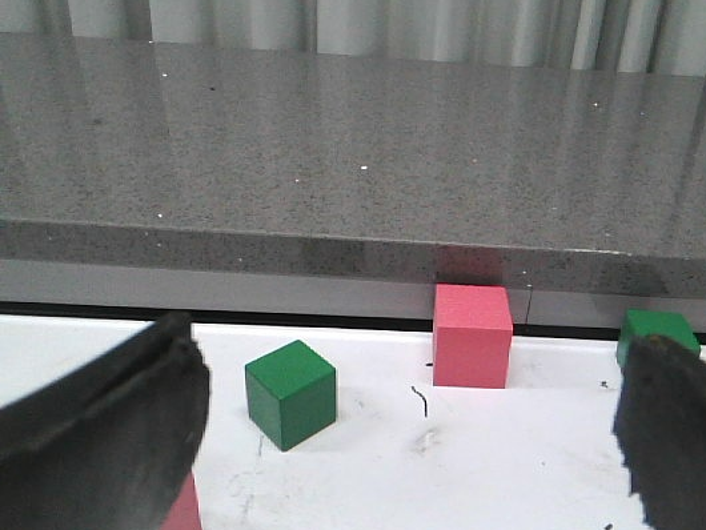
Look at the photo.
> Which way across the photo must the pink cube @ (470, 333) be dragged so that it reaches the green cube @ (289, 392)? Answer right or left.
left
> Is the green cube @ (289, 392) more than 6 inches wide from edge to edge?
No
